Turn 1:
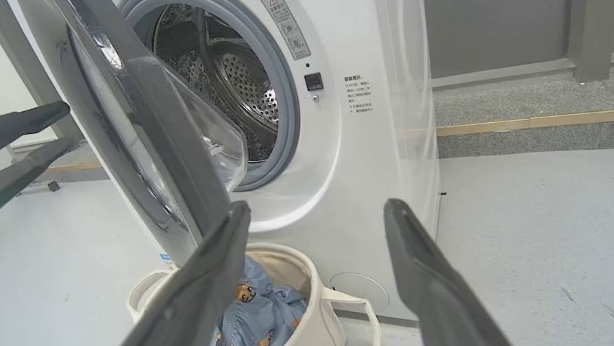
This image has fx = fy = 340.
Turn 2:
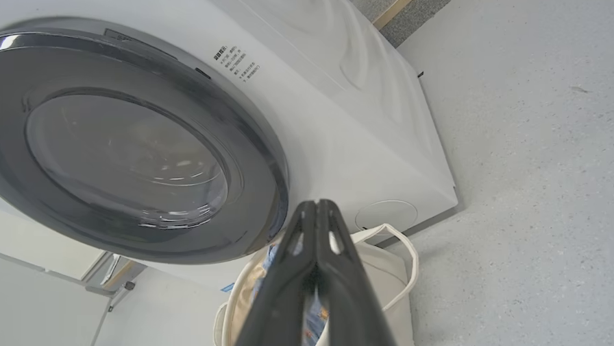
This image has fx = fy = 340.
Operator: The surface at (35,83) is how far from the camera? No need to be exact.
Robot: around 0.41 m
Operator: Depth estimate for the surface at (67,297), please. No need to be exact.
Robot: around 2.07 m
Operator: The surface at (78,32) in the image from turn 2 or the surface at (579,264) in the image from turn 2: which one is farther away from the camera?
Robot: the surface at (579,264) in the image from turn 2
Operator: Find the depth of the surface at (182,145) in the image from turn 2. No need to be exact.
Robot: around 0.54 m
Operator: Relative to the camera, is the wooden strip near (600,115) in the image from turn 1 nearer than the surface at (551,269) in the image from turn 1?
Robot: no
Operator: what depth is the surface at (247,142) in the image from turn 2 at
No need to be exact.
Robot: around 0.43 m
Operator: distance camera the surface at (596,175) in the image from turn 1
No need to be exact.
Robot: around 0.83 m
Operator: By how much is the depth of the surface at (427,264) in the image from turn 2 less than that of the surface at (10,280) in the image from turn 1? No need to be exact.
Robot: 0.61 m
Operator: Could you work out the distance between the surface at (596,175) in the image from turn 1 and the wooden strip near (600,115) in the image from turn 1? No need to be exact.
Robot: around 0.18 m
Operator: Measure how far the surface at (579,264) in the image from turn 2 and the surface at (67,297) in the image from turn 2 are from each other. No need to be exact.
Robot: around 2.53 m
